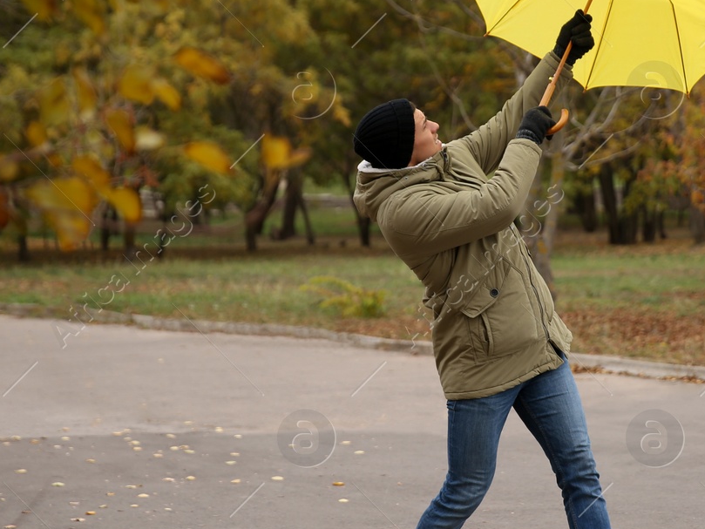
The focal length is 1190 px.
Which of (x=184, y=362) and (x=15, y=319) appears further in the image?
(x=15, y=319)

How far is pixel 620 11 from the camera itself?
491 centimetres

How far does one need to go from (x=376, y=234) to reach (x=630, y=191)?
13.4m

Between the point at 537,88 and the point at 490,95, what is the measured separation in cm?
2955

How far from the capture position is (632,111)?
28512mm

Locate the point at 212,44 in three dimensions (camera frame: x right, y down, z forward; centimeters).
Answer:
(-366, -581, 3197)

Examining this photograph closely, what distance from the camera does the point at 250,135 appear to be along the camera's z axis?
36572 millimetres

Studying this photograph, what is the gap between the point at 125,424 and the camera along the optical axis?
378 inches

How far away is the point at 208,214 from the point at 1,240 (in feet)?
29.7

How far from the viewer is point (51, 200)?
1.82m

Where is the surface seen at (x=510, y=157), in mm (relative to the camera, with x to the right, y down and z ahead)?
(559, -381, 4195)

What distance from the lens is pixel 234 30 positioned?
35.0m

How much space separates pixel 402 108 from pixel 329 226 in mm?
52025

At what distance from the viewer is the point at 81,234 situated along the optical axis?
1821 mm

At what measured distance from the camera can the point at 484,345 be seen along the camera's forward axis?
4.43 metres

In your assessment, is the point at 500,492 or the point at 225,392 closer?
the point at 500,492

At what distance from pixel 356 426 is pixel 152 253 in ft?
94.3

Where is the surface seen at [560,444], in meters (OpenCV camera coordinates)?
(0.80, 0.69, 4.51)

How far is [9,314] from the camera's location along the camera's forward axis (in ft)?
61.6

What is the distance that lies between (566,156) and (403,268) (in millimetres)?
10427

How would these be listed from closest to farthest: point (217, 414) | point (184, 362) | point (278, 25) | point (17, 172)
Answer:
1. point (17, 172)
2. point (217, 414)
3. point (184, 362)
4. point (278, 25)

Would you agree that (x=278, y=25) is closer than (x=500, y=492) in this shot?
No

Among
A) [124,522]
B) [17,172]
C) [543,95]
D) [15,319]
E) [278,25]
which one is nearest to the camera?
[17,172]
